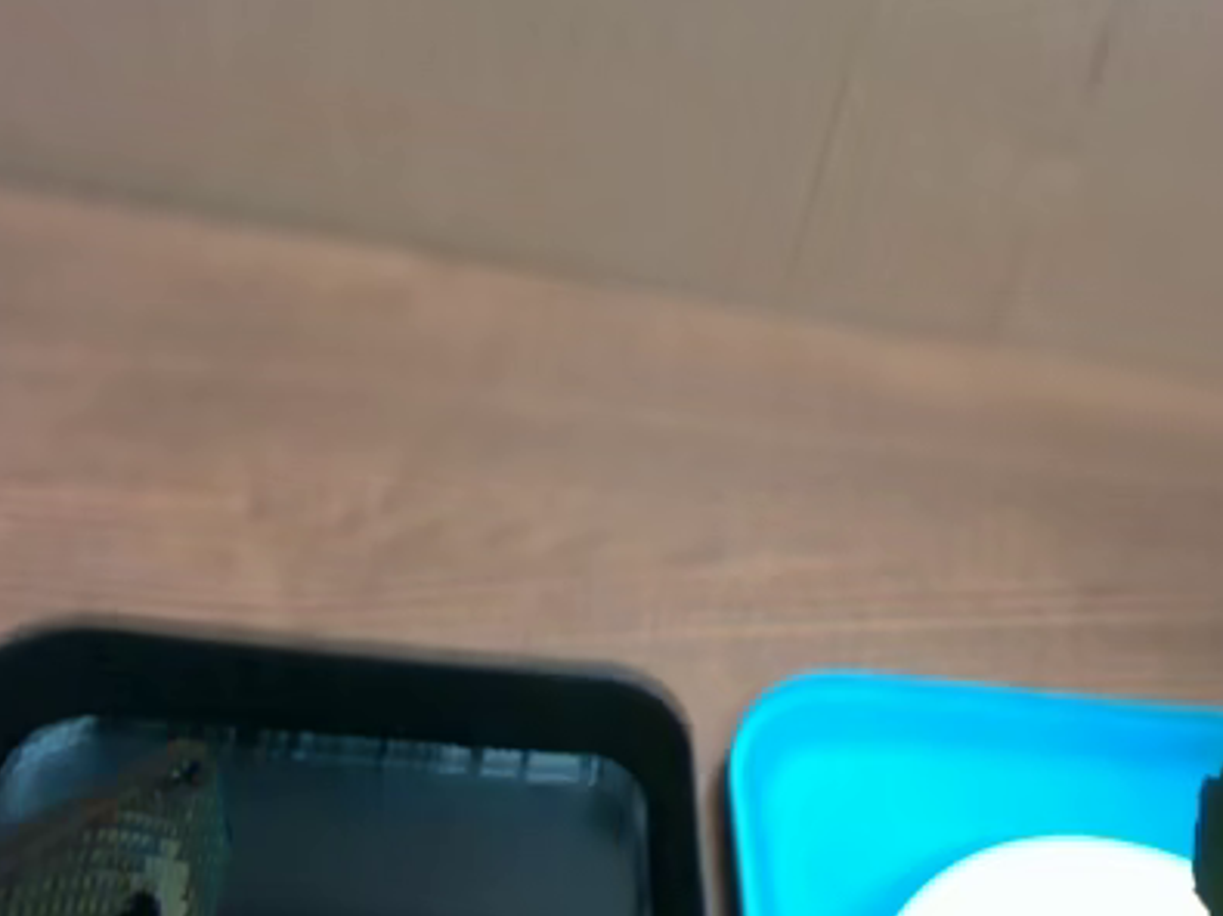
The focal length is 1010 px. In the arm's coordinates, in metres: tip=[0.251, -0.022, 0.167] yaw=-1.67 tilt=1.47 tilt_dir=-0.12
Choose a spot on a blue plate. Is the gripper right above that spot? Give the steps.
Blue plate: at (893, 775)
Where the gripper would land: below the picture
Gap right in the picture ≈ 0.102 m
Gap up in the picture ≈ 0.163 m
Picture right, in the arm's axes = (cos(yaw), sin(yaw)) = (cos(-1.67), sin(-1.67)) = (-0.099, -0.995)
Picture up, in the arm's axes = (-sin(yaw), cos(yaw)) = (0.995, -0.099)
Move = gap right · picture right + gap up · picture up = 0.102 · (-0.099, -0.995) + 0.163 · (0.995, -0.099) = (0.152, -0.118) m
Target = tip + move = (0.251, -0.022) + (0.152, -0.118) = (0.403, -0.140) m
Distance to move = √(0.152² + (-0.118)²) = 0.192 m
Lined up (within 0.02 m)? 0.192 ≥ 0.02, so no
